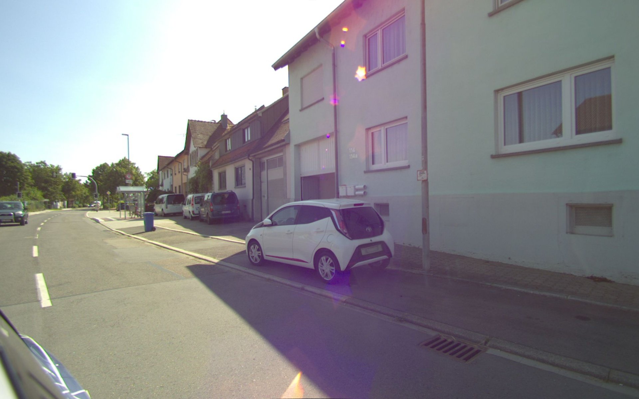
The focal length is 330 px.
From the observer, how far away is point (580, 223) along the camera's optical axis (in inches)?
220

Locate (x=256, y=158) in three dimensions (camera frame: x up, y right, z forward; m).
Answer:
(2.19, -3.33, 18.88)

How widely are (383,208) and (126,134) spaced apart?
35.0m

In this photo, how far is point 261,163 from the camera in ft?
62.2

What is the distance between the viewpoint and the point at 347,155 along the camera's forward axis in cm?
1123

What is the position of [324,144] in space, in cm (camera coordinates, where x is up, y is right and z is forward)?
(206, 40, 1294)

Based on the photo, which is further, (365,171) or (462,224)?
(365,171)

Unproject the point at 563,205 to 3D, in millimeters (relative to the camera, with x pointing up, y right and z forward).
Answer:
(-122, 4349, 5791)

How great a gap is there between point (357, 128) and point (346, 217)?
5569mm

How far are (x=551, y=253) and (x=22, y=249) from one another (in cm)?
1333

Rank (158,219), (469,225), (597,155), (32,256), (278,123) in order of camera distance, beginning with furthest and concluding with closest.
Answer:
1. (158,219)
2. (278,123)
3. (32,256)
4. (469,225)
5. (597,155)

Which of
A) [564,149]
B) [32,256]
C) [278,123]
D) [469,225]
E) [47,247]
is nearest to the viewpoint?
[564,149]

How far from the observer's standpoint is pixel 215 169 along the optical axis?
26573mm

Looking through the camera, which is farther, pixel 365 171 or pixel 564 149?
pixel 365 171

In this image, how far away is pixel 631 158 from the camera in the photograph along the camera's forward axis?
5045 mm

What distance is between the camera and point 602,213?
17.9 feet

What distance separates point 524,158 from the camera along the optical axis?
21.0ft

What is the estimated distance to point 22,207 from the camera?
23190 millimetres

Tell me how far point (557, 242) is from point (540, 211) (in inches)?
23.2

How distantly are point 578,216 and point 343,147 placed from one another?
23.0 ft

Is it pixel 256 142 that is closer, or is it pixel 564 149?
pixel 564 149

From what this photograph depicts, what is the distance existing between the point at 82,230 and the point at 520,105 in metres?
18.1

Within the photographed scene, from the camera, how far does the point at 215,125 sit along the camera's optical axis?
34476mm
